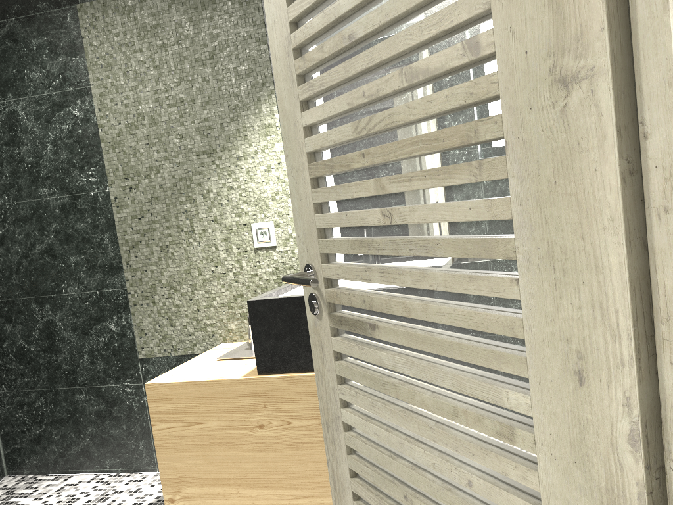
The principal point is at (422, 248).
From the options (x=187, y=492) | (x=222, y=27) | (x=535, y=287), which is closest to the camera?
(x=535, y=287)

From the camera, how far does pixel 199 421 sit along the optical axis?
8.11 feet

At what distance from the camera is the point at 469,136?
3.18 feet

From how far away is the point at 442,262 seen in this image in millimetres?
1116

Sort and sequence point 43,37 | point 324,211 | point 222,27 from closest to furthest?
point 324,211 < point 222,27 < point 43,37

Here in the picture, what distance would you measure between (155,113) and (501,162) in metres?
2.69

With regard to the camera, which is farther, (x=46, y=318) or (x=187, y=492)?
(x=46, y=318)

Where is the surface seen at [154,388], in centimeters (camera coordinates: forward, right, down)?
(250, -117, 61)

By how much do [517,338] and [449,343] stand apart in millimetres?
170

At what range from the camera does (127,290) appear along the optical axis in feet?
10.5

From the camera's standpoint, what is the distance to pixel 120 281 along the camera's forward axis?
10.5ft

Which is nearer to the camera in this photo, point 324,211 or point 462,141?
point 462,141

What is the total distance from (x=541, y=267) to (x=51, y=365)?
347cm

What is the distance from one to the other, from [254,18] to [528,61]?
2.45 m

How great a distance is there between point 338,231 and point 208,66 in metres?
1.97

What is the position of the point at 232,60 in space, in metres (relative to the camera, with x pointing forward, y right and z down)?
(2.93, -0.97, -0.96)

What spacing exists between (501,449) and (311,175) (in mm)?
821

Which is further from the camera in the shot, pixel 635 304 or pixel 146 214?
pixel 146 214

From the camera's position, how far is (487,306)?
1.03m

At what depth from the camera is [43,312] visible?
3321 millimetres

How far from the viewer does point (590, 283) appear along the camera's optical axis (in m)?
0.81

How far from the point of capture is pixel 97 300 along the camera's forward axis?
10.6 feet

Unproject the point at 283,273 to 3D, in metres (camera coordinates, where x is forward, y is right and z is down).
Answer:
(3.01, -0.73, 0.13)
